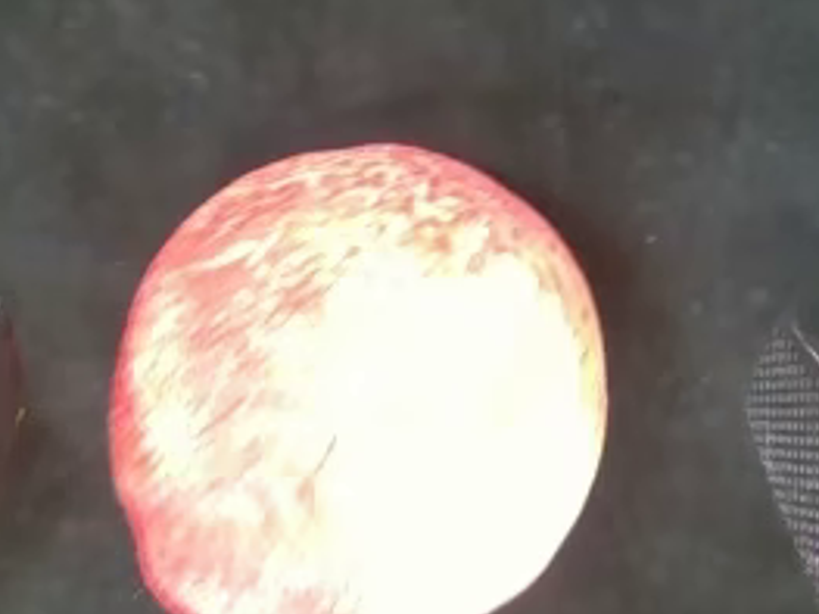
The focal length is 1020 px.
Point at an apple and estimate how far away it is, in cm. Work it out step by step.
Position in the image: (359, 403)
Edges: (111, 436), (602, 369)
Size in the image = √((602 − 111)² + (436 − 369)²) = 496 px
Physical size ≈ 6.2 cm
Depth = focal length × physical size / size in the image = 1020 × 6.2 / 496 = 12.8 cm
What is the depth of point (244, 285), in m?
0.121
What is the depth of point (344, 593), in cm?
12.5
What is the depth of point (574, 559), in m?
0.186
